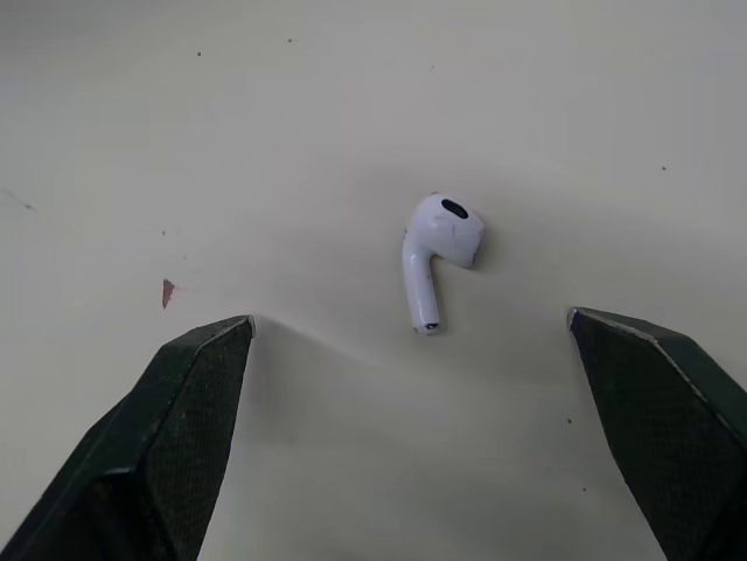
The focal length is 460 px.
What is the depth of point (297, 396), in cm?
10.4
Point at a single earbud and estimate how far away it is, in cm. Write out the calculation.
Location: (441, 241)
Edge pixels: (410, 311), (459, 204)
Span in the image = √((459 − 410)² + (311 − 204)²) = 118 px
True span ≈ 2.6 cm
Distance from the camera = focal length × true span / span in the image = 460 × 2.6 / 118 = 10.1 cm
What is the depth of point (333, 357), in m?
0.105
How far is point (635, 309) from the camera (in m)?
0.101
